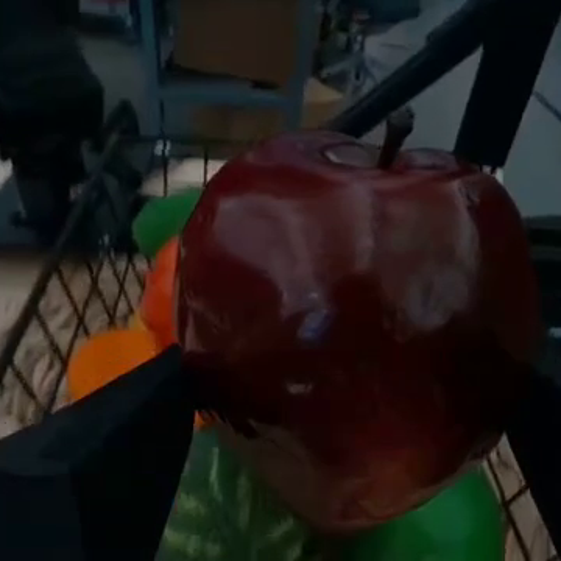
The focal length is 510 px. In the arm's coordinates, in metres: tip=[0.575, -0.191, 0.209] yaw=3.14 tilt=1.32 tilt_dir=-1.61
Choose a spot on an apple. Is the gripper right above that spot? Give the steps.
Apple: pixel (352, 318)
Spot straight below the gripper: (355, 373)
Offset right in the picture ≈ -0.007 m
Offset up in the picture ≈ -0.019 m (as if seen from straight overhead; perspective puts the point's pixel above the landing spot)
Picture right, in the arm's axes = (cos(yaw), sin(yaw)) = (cos(3.14), sin(3.14)) = (-1.000, 0.002)
Picture up, in the arm's axes = (-sin(yaw), cos(yaw)) = (-0.002, -1.000)
Move = offset right × picture right + offset up × picture up = -0.007 × (-1.000, 0.002) + (-0.019) × (-0.002, -1.000) = (0.007, 0.019) m
Goal = tip + move = (0.575, -0.191) + (0.007, 0.019) = (0.582, -0.172) m
Length of the move = √(0.007² + 0.019²) = 0.02025 m
Lined up (within 0.02 m)? 0.02025 ≥ 0.02, so no
